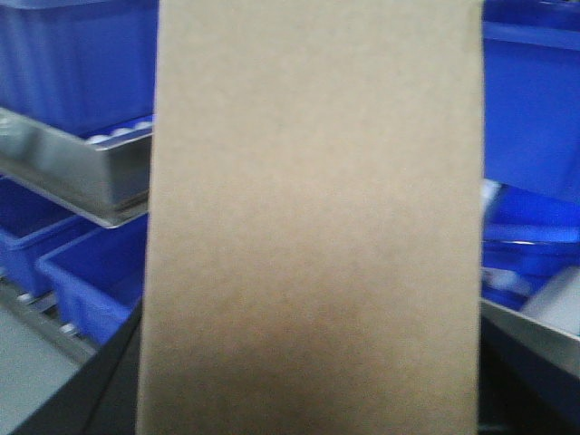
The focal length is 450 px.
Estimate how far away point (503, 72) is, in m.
0.46
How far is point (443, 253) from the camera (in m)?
0.08
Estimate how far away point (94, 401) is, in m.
0.07
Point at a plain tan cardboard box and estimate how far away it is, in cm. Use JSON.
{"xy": [311, 301], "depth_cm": 7.9}
